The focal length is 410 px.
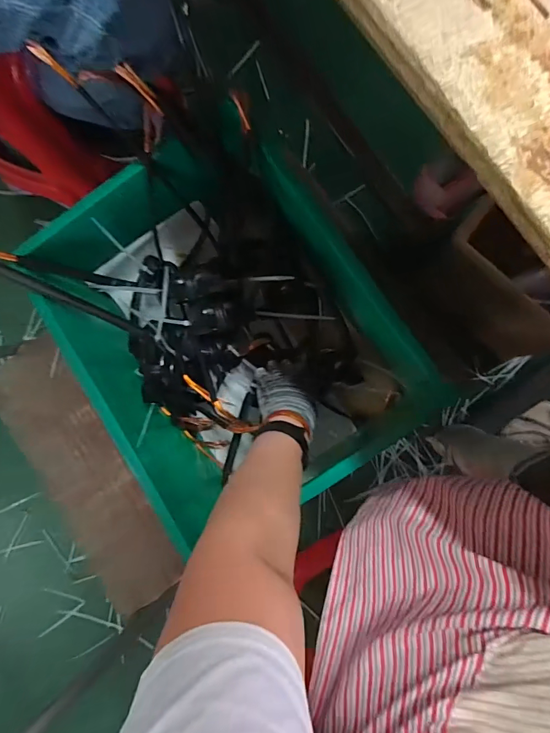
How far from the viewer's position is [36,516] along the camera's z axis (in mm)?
985

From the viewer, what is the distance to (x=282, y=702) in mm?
201

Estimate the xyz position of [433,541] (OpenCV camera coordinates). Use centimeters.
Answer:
(15.4, 17.0, 40.2)

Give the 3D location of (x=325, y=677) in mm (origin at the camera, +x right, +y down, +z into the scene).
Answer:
(46, 281, 375)

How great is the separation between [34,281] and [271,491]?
488 mm

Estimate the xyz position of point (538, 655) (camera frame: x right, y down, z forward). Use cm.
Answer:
(18.9, 20.7, 29.8)

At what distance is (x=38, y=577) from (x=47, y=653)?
200 mm

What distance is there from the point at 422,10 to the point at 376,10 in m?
0.02

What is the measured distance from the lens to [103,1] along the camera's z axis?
0.45m

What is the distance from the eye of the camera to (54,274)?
2.085ft

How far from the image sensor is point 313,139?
3.094ft

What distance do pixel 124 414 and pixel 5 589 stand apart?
0.71m

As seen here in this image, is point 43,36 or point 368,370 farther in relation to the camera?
point 368,370

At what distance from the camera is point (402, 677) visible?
33.1 centimetres

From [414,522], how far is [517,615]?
11.6 centimetres

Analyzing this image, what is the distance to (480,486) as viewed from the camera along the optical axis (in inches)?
16.19

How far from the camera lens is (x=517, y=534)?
36.4 centimetres

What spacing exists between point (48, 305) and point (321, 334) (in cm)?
42.2

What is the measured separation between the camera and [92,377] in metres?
0.58

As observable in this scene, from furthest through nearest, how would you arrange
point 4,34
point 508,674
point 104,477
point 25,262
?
1. point 104,477
2. point 25,262
3. point 4,34
4. point 508,674

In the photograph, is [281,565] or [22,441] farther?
[22,441]

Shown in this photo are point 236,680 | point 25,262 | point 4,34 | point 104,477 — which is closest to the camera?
point 236,680

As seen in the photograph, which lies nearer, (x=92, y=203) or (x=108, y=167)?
(x=92, y=203)
